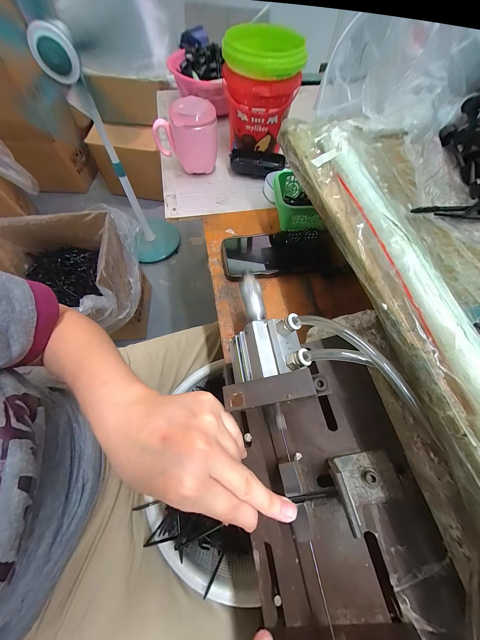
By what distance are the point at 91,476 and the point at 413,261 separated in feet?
1.41

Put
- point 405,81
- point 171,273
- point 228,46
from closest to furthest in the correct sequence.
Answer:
point 405,81
point 228,46
point 171,273

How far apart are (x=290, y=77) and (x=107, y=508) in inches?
28.57

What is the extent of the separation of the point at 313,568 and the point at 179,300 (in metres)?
1.14

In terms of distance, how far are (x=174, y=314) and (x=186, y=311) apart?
0.07 m

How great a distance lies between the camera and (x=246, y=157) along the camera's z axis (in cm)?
43.6

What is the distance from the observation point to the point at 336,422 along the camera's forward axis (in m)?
0.20

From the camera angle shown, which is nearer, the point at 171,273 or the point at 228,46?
the point at 228,46

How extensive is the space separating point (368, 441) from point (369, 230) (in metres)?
0.18

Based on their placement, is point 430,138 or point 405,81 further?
point 405,81

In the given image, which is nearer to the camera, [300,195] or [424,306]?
[424,306]

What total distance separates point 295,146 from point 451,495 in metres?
0.37

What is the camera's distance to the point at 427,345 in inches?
5.38

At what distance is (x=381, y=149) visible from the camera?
9.22 inches

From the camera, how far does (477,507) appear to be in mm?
117

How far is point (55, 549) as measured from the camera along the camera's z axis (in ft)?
0.82

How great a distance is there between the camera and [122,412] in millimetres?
162

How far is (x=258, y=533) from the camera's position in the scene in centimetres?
19.0

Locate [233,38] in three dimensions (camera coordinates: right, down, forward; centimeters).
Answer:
(-1.1, -46.9, 35.9)

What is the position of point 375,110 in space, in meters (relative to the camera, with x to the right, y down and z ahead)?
(0.145, -0.225, 0.231)

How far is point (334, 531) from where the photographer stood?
0.18 meters

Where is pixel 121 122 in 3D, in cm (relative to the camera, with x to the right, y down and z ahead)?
(-64.9, -107.6, 117.4)

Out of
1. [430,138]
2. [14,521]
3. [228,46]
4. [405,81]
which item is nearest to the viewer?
[14,521]
